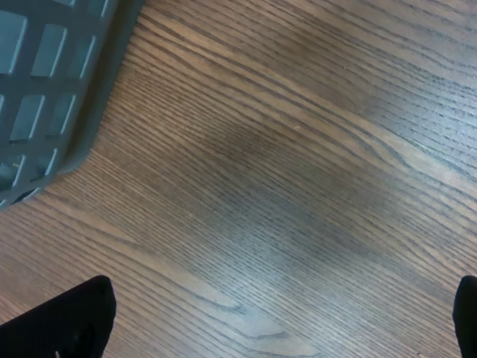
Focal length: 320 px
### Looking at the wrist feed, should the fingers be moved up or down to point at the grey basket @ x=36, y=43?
Head up to aim at the grey basket.

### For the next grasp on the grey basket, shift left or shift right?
Hmm, left.

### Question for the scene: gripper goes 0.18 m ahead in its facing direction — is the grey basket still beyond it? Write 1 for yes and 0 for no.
0

